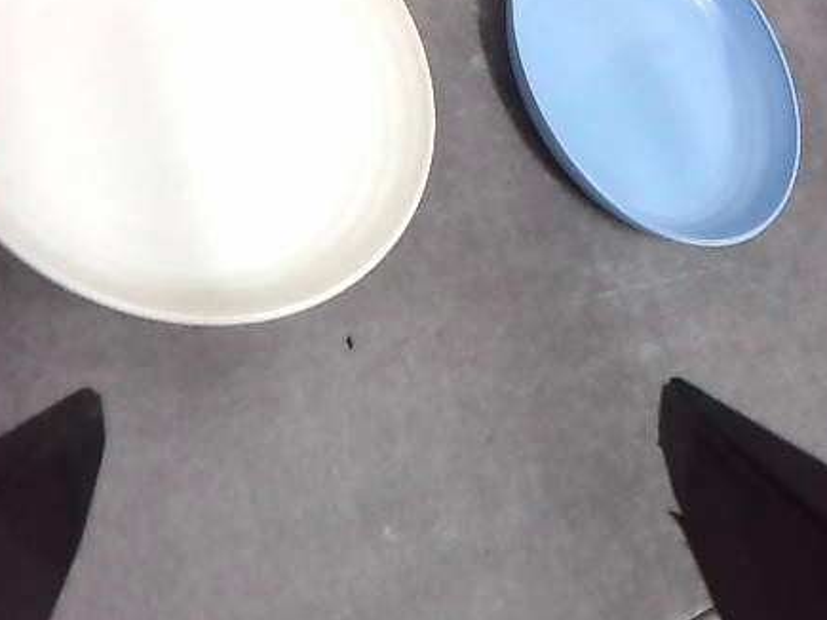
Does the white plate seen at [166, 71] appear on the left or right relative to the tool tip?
Easy: left.
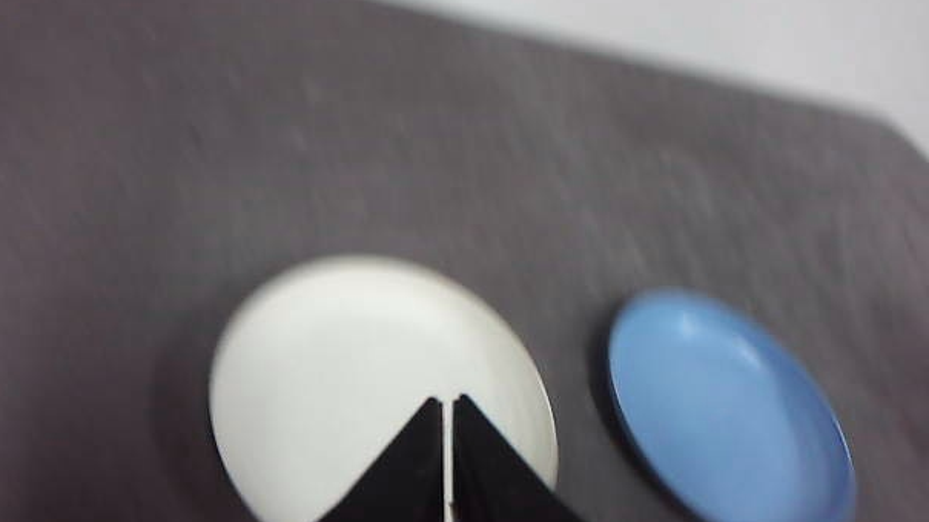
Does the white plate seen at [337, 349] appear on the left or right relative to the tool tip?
Easy: left.
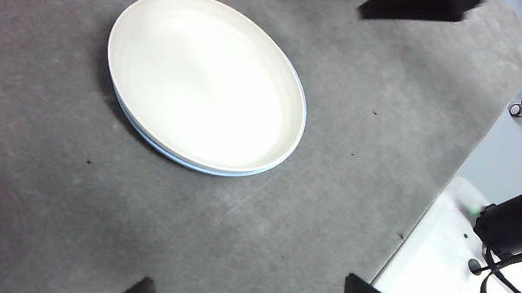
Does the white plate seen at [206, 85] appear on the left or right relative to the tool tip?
Easy: left.
